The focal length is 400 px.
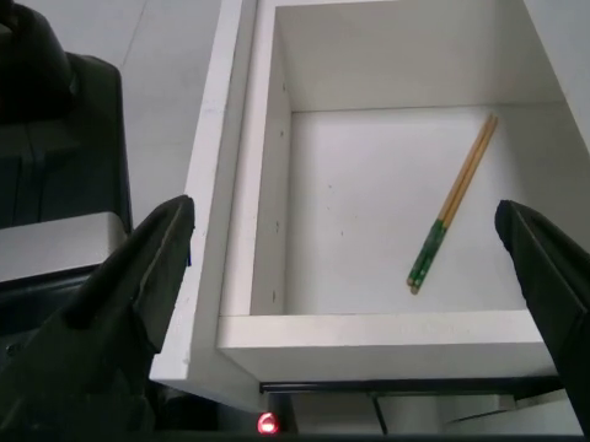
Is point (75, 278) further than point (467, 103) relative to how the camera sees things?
No

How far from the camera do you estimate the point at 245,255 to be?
25.2 cm

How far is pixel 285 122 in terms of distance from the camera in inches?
16.50

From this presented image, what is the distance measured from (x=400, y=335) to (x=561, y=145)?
35.0 cm

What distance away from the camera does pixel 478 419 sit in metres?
0.345

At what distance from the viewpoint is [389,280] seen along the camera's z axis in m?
0.373

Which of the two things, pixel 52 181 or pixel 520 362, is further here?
pixel 52 181

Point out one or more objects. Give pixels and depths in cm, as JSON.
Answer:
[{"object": "chopsticks", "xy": [455, 201], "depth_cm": 40.2}, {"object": "drawer", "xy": [381, 332], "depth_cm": 22.0}]

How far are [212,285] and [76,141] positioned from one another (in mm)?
256

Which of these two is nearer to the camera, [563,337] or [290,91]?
[563,337]

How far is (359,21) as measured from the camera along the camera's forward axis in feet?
1.241

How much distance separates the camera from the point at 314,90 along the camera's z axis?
1.485ft

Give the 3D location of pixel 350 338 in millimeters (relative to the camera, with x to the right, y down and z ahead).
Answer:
(32, 65, 221)

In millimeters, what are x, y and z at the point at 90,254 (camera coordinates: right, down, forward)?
(-160, 26, 322)

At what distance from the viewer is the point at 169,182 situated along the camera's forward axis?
922mm

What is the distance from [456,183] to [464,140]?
0.213 ft

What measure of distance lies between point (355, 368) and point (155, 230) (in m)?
0.212

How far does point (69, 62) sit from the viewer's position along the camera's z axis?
1.420 ft
